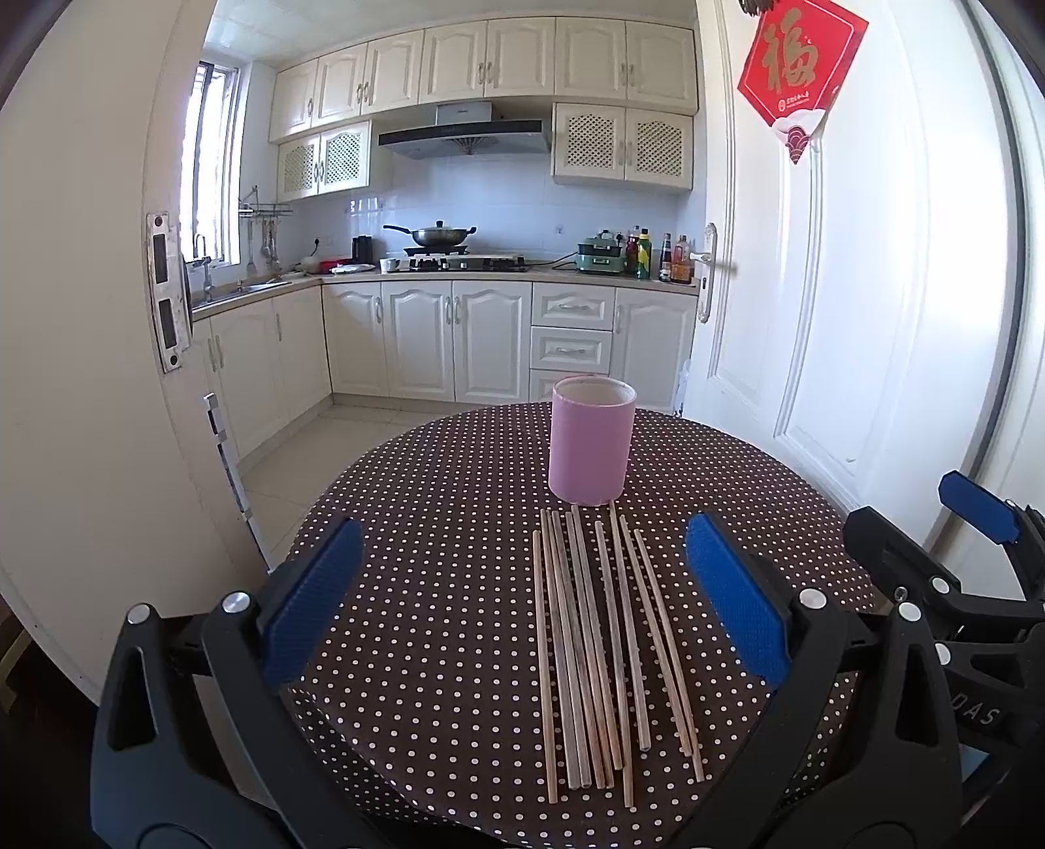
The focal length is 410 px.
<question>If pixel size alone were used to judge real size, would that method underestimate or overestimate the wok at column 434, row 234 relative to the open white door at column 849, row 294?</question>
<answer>underestimate</answer>
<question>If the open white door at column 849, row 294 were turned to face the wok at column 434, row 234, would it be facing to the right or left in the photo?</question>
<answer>left</answer>
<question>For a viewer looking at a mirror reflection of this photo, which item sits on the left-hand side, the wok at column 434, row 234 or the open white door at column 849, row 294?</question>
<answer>the open white door</answer>
